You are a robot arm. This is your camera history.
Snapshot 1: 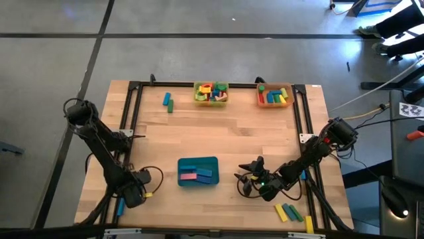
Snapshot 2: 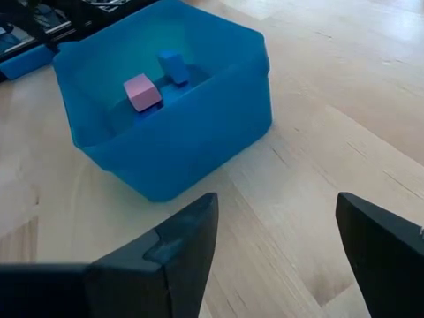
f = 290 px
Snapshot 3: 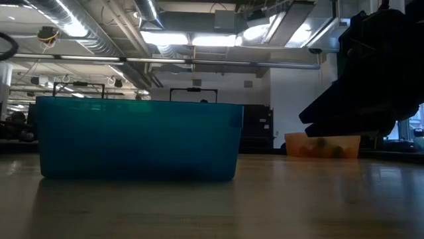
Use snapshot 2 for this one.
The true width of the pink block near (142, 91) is 2.6 centimeters.
